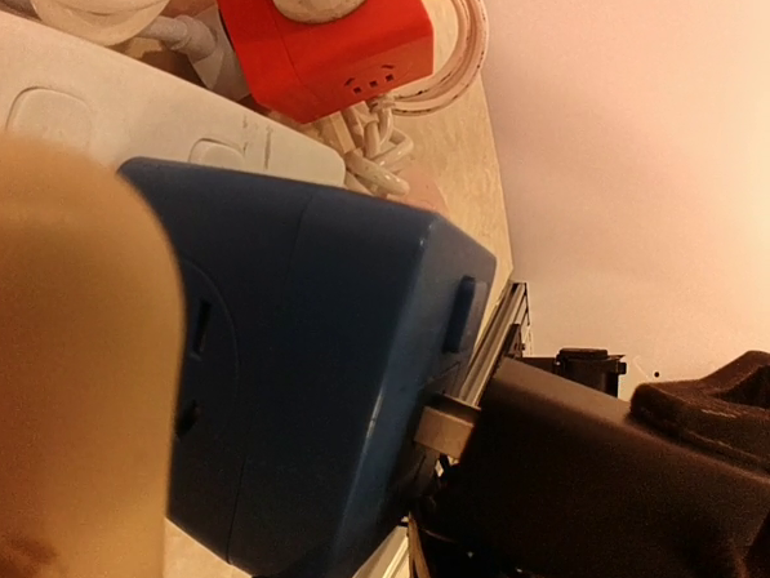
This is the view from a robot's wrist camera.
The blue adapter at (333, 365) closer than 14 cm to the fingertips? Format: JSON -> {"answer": true}
